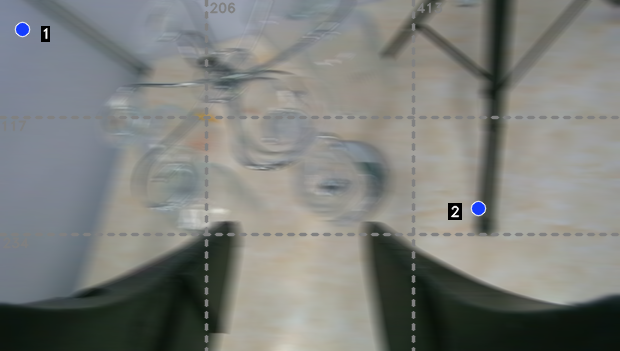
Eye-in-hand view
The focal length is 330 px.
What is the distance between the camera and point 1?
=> Close to 0.740 m.
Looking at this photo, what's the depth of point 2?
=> Roughly 0.461 m from the viewpoint.
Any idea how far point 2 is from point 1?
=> My estimate is 1.006 m.
